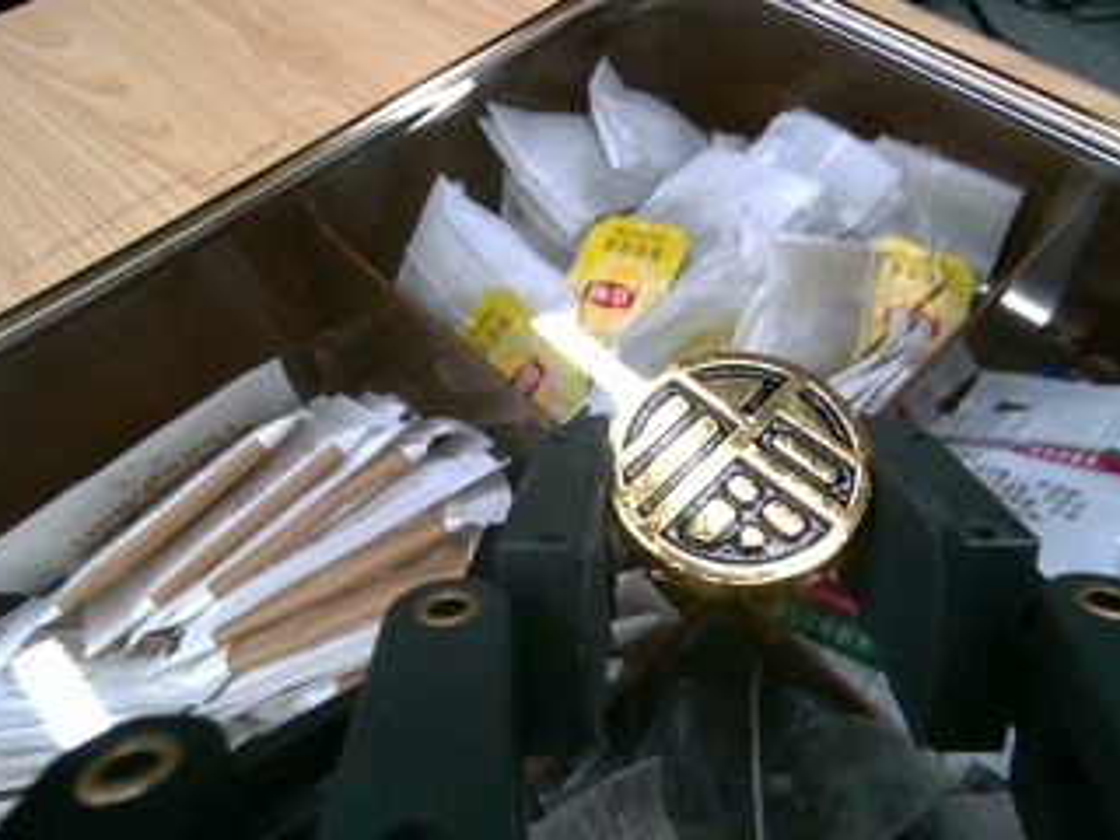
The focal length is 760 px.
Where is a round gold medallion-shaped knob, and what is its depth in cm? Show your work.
Location: (761, 519)
Edge pixels: (612, 481), (867, 468)
Apparent size = sqrt((867 - 612)^2 + (481 - 468)^2) = 255 px
Real size: about 2.9 cm
Distance from the camera = focal length * real size / apparent size = 760 * 2.9 / 255 = 8.6 cm
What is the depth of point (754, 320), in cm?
15.6
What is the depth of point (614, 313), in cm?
16.6
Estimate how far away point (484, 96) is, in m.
0.186
